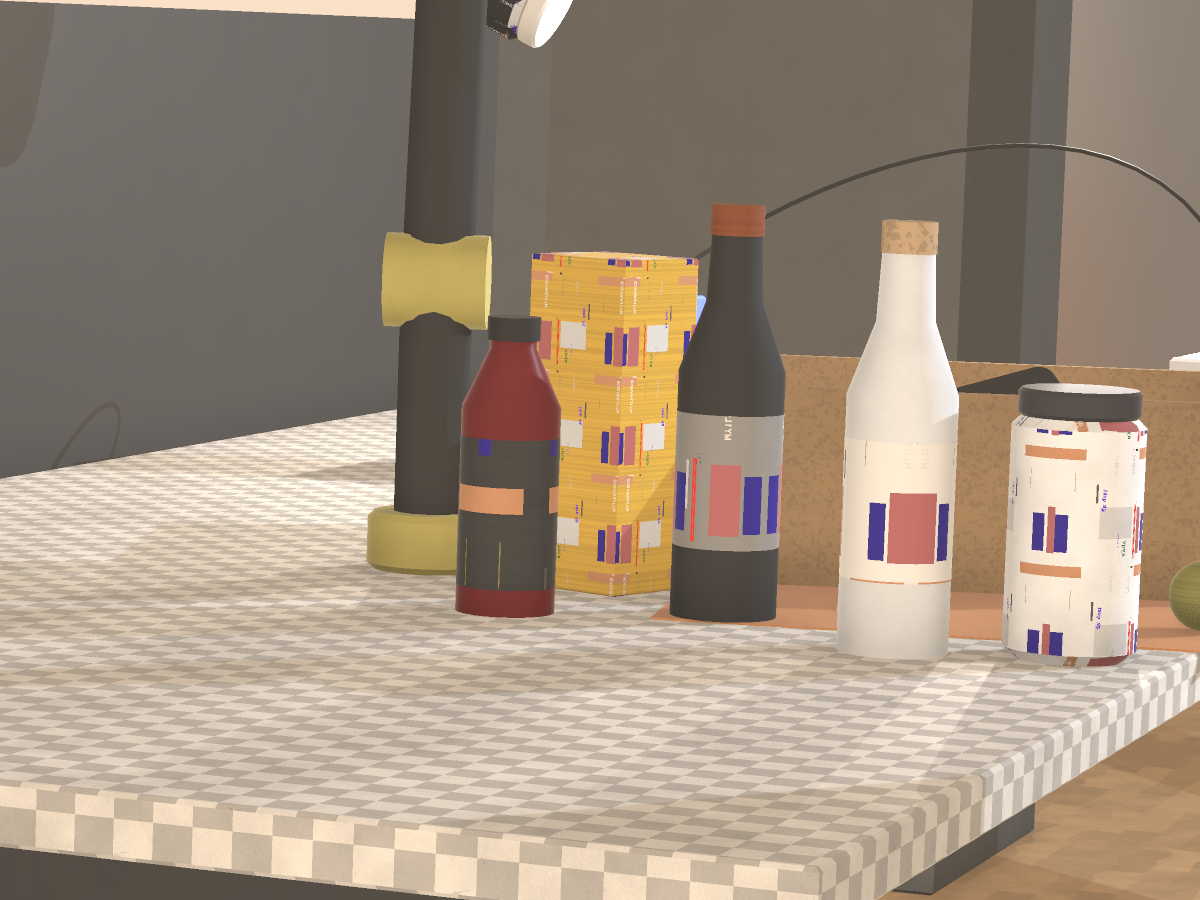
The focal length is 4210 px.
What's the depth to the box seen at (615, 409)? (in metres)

2.4 m

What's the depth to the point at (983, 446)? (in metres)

2.5 m

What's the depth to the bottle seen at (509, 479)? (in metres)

2.3 m

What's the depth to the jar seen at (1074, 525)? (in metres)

2.2 m

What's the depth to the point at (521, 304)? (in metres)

4.9 m

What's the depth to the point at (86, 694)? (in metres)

2.0 m

